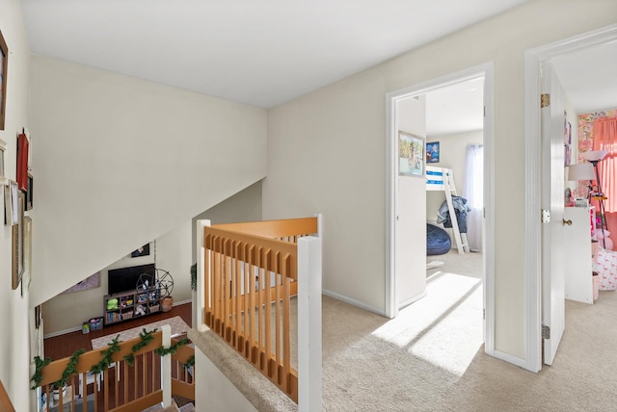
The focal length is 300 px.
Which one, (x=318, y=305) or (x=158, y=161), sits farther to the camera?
(x=158, y=161)

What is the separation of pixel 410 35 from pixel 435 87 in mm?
420

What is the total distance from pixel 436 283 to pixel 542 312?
1846mm

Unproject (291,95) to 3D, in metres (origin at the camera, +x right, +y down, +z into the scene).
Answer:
(-0.20, -1.31, 3.54)

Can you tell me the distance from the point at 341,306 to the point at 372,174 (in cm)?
129

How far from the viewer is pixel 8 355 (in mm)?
1481

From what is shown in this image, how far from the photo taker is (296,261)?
1341 millimetres

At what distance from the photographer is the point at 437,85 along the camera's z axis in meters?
2.25

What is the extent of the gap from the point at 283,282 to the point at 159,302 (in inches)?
242

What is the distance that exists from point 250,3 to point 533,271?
2408 mm

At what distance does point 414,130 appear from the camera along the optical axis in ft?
9.77

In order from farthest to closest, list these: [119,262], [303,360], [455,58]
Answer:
[119,262] → [455,58] → [303,360]

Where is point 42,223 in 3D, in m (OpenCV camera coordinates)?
(-2.31, 0.15, 2.59)

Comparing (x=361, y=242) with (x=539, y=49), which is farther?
(x=361, y=242)

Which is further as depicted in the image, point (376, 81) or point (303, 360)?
point (376, 81)

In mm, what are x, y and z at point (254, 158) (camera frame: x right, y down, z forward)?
(-730, -639, 4000)

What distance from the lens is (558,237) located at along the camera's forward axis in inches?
78.9

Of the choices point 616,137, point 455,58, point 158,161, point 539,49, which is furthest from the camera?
point 616,137

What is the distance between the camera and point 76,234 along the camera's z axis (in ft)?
8.99

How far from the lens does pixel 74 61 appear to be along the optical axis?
2.67 m

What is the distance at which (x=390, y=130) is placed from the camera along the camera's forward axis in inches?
102

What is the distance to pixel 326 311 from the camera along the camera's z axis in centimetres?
274

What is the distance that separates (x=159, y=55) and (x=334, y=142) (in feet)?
5.80
